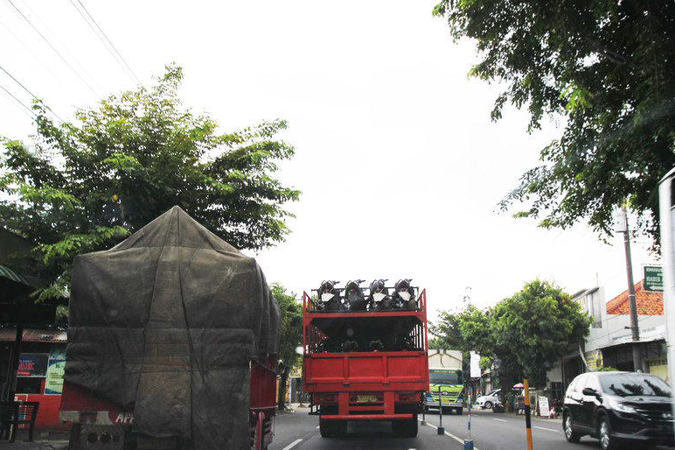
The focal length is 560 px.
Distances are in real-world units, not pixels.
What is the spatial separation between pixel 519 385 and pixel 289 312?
1531 centimetres

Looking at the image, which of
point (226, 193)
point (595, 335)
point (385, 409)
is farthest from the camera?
point (595, 335)

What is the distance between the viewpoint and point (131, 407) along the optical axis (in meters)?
6.12

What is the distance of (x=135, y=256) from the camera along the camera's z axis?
6.73 meters

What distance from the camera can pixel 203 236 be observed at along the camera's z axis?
23.3 ft

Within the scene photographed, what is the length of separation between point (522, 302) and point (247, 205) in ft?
68.0

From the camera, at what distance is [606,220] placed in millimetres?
11509

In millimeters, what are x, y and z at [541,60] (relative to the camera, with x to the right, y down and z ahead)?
(3898, -3128, 10672)

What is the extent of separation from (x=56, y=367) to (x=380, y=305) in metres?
12.1

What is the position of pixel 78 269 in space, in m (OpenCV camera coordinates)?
(-3.03, 0.52, 6.60)

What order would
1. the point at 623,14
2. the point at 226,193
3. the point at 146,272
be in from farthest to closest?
the point at 226,193, the point at 623,14, the point at 146,272

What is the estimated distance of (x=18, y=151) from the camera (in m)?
12.7

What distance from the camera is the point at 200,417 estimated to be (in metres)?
5.96

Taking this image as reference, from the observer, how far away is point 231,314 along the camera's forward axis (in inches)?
257

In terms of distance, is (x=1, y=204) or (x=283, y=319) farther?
(x=283, y=319)

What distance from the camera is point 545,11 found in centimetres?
914

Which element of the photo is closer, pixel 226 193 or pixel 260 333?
pixel 260 333

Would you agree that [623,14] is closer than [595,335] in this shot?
Yes

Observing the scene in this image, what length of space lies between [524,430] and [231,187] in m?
11.9

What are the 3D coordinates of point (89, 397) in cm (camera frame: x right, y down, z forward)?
(-273, 190, 621)

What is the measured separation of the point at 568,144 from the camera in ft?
35.0

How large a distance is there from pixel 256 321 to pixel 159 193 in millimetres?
7413

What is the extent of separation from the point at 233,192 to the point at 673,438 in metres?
10.4
